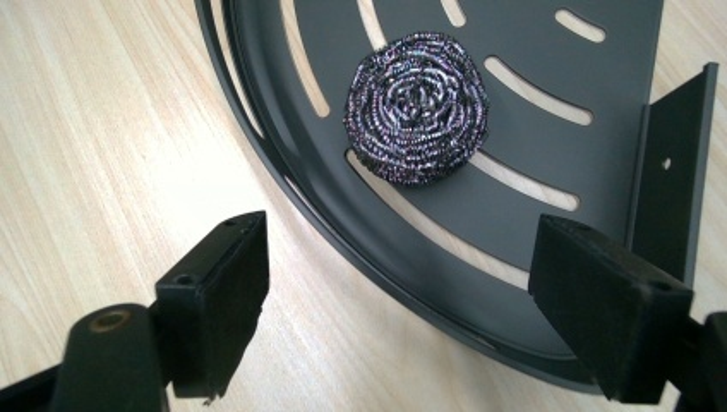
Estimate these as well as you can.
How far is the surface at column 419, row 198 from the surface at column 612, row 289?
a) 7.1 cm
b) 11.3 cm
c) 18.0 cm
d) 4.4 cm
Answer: b
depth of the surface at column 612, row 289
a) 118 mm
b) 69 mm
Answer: b
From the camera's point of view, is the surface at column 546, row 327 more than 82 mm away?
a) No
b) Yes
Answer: b
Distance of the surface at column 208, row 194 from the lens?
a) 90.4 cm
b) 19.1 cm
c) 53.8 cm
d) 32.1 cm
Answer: b
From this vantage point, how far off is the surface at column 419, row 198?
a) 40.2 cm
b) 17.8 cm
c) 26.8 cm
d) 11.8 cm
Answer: b
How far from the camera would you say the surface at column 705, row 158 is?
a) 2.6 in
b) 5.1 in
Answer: b
